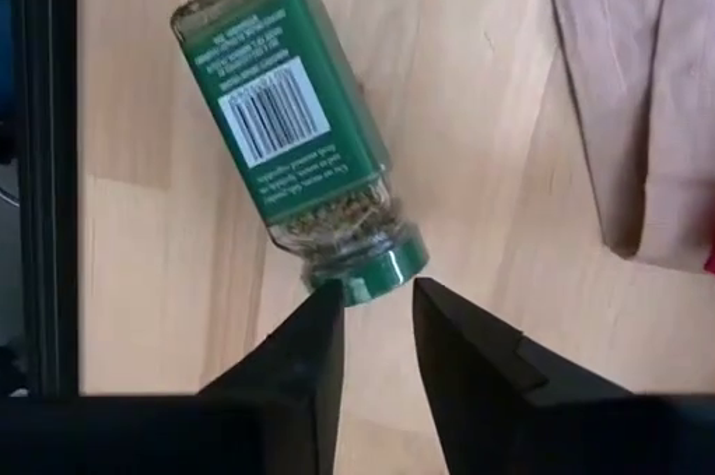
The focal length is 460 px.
> How long is a straight line from the fingertips to the green-lidded spice jar at (298, 126)? Answer in a sentence.
I estimate 5.8 centimetres.
> Compute the distance from the fingertips to the tan sheet at (642, 112). Tell me briefly.
Approximately 11.5 centimetres.
